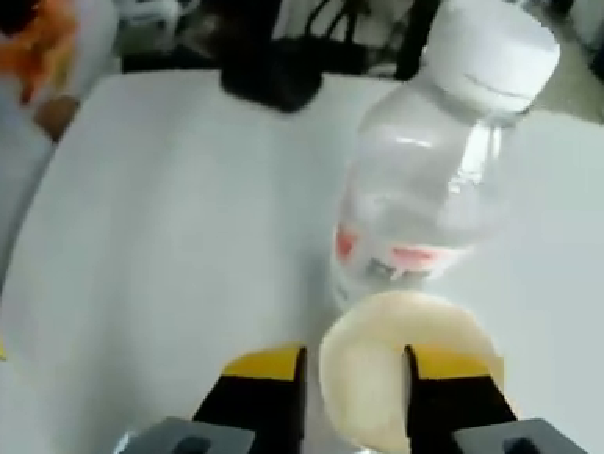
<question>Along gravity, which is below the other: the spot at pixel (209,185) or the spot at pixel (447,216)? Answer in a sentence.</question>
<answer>It's the spot at pixel (209,185).</answer>
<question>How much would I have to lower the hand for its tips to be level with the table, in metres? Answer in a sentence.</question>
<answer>The tips are 0.060 metres up.</answer>
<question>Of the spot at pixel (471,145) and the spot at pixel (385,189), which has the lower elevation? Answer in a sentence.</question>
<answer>It's the spot at pixel (385,189).</answer>
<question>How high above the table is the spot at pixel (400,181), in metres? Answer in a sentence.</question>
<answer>Its height is 0.122 metres.</answer>
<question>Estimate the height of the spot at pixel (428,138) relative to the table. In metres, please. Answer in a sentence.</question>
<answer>It's 0.137 metres up.</answer>
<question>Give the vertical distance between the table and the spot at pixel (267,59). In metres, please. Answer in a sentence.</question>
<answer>Its height is 0.028 metres.</answer>
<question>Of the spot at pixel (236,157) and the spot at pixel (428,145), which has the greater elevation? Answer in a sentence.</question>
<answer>It's the spot at pixel (428,145).</answer>
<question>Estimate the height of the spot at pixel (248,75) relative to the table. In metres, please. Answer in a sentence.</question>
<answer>It's 0.018 metres up.</answer>
